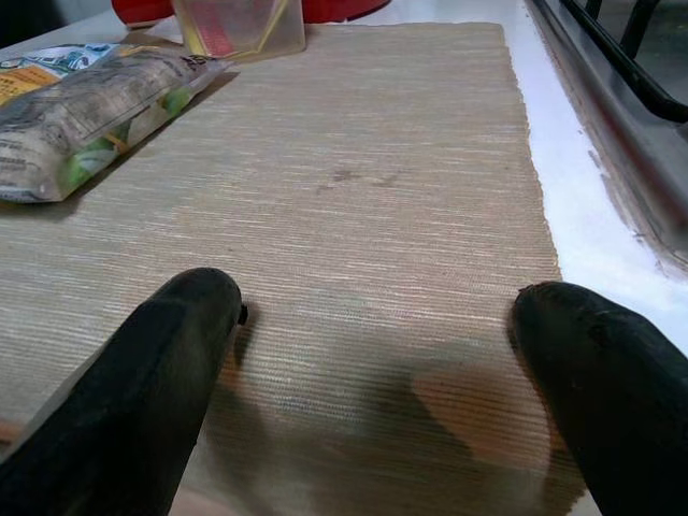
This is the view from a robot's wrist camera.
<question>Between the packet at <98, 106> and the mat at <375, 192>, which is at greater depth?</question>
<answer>the packet</answer>
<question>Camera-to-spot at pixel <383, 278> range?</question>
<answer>about 12.3 cm</answer>
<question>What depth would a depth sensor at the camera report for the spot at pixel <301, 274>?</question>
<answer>about 12.8 cm</answer>
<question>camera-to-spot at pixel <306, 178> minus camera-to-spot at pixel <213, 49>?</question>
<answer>about -12.8 cm</answer>
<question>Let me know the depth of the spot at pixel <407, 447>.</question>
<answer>about 9.1 cm</answer>
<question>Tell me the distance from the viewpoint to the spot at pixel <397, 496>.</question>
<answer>about 8.8 cm</answer>
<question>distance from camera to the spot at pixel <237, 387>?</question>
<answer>about 10.2 cm</answer>
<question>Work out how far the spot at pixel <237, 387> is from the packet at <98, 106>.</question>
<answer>about 14.9 cm</answer>
